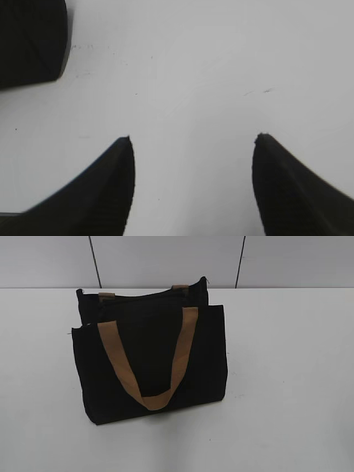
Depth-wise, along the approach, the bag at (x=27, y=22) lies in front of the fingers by 26 cm.
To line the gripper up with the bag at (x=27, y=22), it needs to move 19 cm to the left.
